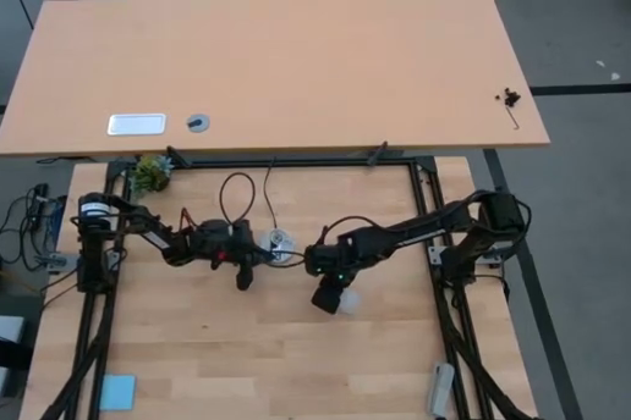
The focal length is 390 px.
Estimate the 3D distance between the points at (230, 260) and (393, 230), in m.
0.408
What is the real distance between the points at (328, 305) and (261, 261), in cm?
21.7
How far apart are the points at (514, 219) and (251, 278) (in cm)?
54.9
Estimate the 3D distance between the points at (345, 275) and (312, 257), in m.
0.103
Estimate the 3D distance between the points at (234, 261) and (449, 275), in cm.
51.5
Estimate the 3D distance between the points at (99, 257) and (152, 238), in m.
0.132
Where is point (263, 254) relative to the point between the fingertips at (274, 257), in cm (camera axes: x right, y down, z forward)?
-2.9, -0.7, -0.6
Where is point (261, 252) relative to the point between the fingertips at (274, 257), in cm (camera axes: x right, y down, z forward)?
-3.5, -1.4, -1.3
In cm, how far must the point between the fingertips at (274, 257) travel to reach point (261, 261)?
4.0
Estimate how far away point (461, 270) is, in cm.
89.0
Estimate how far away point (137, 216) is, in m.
0.757
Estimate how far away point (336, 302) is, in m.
0.893
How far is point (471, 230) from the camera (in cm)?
68.7
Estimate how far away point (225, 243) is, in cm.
96.4
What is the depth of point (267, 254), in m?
1.018
